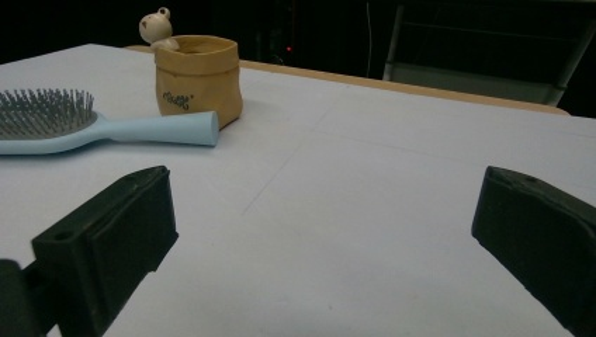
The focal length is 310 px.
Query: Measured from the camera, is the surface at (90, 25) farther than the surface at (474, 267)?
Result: yes
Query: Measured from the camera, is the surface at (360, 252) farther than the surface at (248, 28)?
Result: no
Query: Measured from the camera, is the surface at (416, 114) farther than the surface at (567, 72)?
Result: no
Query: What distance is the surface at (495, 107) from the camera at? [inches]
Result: 14.7 in.
